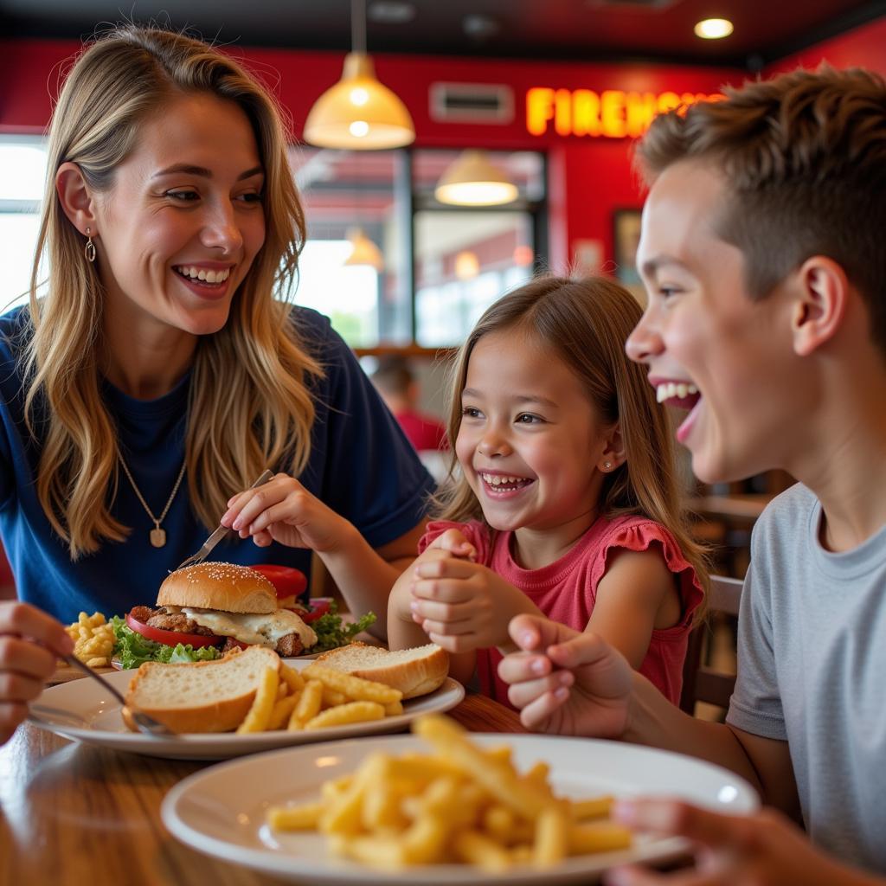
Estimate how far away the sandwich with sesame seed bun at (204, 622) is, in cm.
179.6
